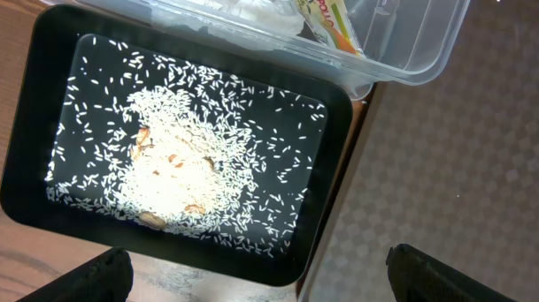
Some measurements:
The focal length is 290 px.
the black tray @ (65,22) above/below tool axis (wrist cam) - 71 mm up
